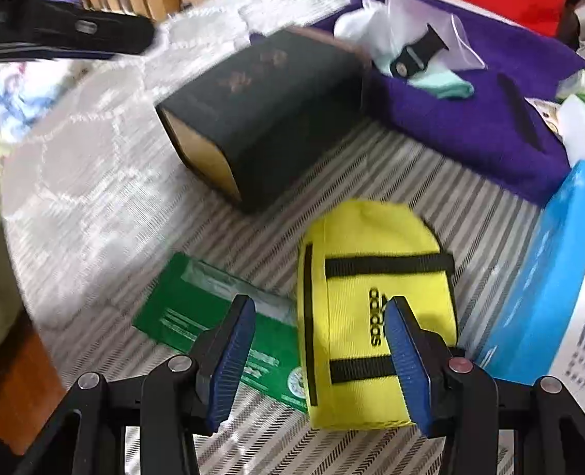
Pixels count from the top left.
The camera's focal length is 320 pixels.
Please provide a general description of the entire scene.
Dark gripper parts extend over a grayish surface on which a yellow item with black bands lies beside a flat green item. A dark block with a tan side stands behind them, and a purple container holding assorted items is at the upper right. A blue and white object is partly visible along the right edge.
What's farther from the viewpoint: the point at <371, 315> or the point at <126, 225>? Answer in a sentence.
The point at <126, 225> is the more distant one.
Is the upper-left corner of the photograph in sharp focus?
No, it is blurred.
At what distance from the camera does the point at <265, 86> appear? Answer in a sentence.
It's roughly 6.3in from the lens.
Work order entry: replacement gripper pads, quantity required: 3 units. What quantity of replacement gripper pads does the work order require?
The work order requires 3 units.
